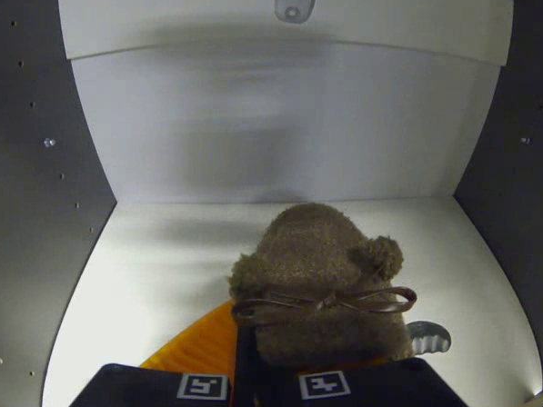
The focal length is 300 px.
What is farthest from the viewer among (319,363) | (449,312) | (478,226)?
(478,226)

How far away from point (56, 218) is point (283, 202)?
7.53 inches

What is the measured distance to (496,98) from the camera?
0.608ft

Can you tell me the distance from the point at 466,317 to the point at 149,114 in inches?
11.40

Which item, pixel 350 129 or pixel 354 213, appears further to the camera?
pixel 354 213

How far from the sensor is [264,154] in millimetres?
230

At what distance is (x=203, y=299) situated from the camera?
19.4 cm

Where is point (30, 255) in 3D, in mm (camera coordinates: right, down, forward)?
(-146, 43, 137)

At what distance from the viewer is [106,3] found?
126 mm

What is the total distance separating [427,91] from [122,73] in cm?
22.5

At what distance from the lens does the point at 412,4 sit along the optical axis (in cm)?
13.8

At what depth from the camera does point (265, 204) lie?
271 mm

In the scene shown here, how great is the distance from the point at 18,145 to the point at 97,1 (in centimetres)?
11.8

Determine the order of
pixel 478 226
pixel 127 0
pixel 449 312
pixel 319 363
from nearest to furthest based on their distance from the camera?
pixel 319 363
pixel 127 0
pixel 449 312
pixel 478 226

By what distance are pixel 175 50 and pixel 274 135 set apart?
101 mm

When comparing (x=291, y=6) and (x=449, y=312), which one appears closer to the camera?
(x=291, y=6)

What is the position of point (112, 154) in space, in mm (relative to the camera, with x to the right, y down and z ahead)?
(-134, -44, 222)

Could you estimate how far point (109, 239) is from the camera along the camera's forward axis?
0.233 metres

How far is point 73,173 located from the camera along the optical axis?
0.622ft

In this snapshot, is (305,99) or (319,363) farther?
(305,99)

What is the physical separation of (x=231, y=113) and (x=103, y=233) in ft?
0.548

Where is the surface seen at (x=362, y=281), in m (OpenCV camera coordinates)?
(0.043, 0.043, 0.134)

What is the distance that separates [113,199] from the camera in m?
0.258
